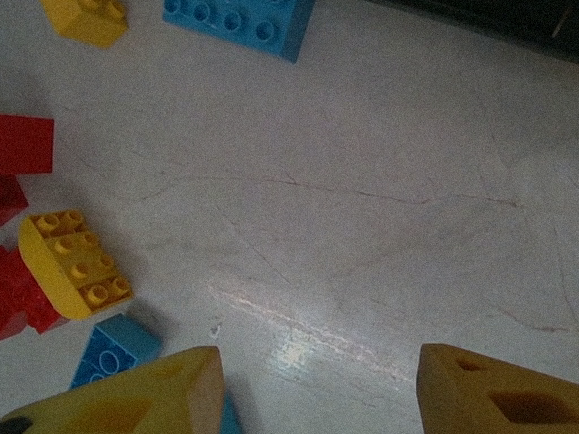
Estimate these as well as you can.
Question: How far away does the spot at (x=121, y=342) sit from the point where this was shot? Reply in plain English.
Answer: From the viewpoint of this photo, the spot at (x=121, y=342) is 23.7 centimeters away.

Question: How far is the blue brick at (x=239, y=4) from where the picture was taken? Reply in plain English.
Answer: The blue brick at (x=239, y=4) lies at roughly 19.1 centimeters from the camera.

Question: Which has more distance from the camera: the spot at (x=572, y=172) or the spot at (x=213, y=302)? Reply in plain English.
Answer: Of the spot at (x=213, y=302) and the spot at (x=572, y=172), the camera is farther from the spot at (x=213, y=302).

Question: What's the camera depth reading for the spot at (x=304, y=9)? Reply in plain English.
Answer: The distance between the camera and the spot at (x=304, y=9) comes out to 19.1 centimeters.

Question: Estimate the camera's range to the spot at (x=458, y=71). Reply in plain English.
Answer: The spot at (x=458, y=71) lies at roughly 17.9 centimeters from the camera.

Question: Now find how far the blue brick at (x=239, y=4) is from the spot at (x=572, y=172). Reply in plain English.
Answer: The direct distance between the spot at (x=572, y=172) and the blue brick at (x=239, y=4) works out to 15.5 centimeters.

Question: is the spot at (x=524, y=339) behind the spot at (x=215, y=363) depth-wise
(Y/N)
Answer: Y

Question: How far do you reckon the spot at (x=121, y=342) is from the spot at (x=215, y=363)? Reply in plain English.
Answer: The Euclidean distance from the spot at (x=121, y=342) to the spot at (x=215, y=363) measures 16.9 centimeters.

